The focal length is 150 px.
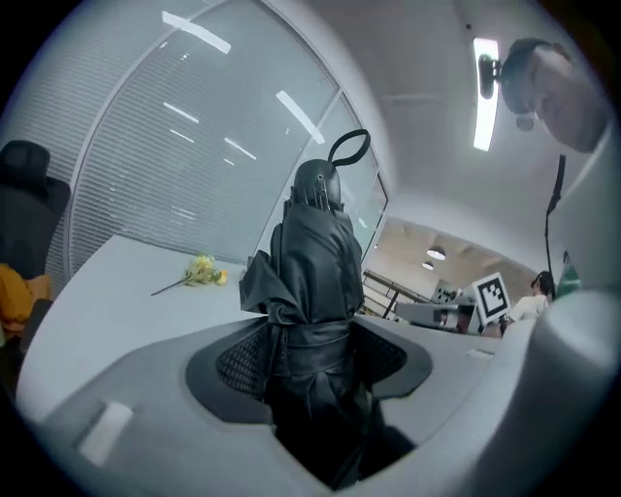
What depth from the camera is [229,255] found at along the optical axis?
85.4 centimetres

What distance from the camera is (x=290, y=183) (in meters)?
0.977

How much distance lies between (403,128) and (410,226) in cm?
176.0

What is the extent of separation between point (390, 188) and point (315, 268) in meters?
2.926

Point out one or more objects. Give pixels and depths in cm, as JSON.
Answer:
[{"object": "umbrella", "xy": [315, 282], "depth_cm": 7.6}]

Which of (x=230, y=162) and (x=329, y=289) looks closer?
(x=329, y=289)

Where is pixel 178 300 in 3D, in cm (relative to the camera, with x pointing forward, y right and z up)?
(35.5, -41.5, -17.1)

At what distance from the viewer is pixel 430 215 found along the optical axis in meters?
2.201

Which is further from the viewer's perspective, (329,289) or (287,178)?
(287,178)

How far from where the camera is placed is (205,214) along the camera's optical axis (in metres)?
0.675

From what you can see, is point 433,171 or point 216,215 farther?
point 433,171

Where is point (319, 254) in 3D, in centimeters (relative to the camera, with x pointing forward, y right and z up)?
(8.0, 0.6, -0.5)

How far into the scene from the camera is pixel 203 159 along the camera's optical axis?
22.36 inches

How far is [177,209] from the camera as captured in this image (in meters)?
0.565

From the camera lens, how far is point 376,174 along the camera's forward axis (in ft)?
6.025

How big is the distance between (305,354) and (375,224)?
2.783 m

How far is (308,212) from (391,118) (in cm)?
270.3

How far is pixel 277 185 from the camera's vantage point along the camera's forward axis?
3.002 ft
